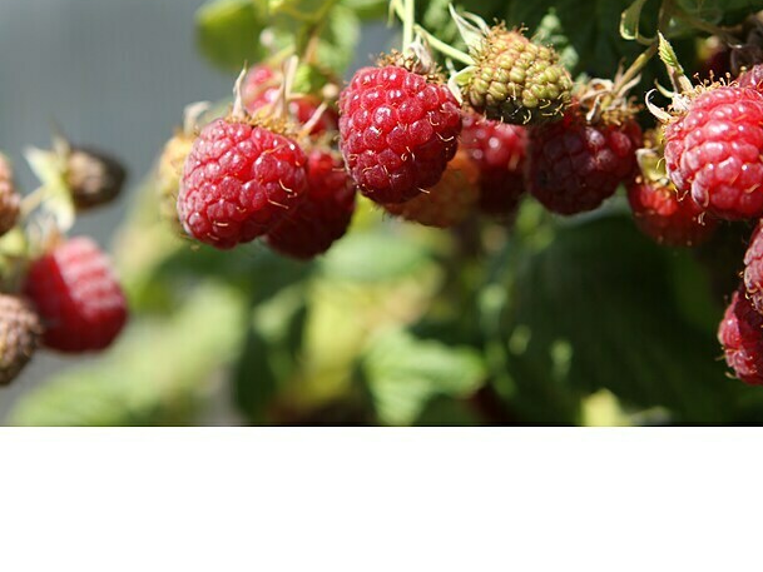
| d(the red raspberry at pixel (396, 132), the unripe green raspberry at pixel (518, 79)) | 2.1 cm. |
| range to the red raspberry at pixel (396, 132) | 28.6 cm. |
| the unripe green raspberry at pixel (518, 79) z-depth | 28.9 cm. |
| pixel (518, 336) depth from viewpoint | 39.9 cm. |
| pixel (411, 135) depth estimate | 28.7 cm. |
| how much farther pixel (445, 393) is than pixel (435, 158) | 11.8 cm. |
